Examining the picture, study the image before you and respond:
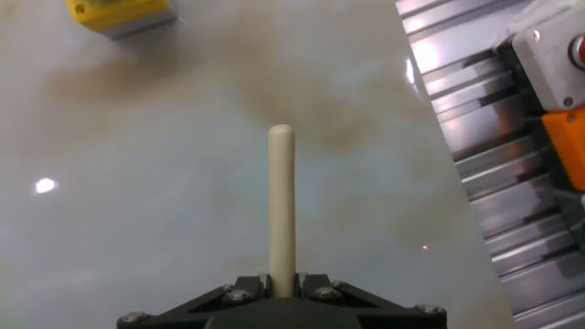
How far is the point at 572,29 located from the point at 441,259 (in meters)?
0.230

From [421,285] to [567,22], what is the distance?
0.863ft

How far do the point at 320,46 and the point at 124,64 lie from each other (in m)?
0.186

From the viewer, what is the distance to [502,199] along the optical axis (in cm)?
44.1

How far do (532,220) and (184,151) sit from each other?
0.340m

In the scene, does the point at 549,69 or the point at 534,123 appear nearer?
the point at 549,69

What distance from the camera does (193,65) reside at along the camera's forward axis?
0.431 metres

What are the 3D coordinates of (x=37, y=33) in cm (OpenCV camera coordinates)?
(-24.1, -12.4, 43.0)

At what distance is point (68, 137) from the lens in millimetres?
436

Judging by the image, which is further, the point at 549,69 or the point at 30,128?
the point at 30,128

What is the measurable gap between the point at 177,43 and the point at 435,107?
0.253 metres

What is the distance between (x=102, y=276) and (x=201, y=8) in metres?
0.273

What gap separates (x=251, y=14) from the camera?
428 mm

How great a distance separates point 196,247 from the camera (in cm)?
44.1

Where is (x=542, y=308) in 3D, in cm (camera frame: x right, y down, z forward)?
(24.1, 13.9, 44.6)

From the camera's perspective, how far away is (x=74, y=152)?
437mm

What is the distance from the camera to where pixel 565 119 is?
38.8cm

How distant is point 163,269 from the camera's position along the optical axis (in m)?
0.442

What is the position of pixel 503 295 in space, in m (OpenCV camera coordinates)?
(0.203, 0.125, 0.443)

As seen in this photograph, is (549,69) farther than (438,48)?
No

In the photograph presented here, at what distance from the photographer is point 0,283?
444mm
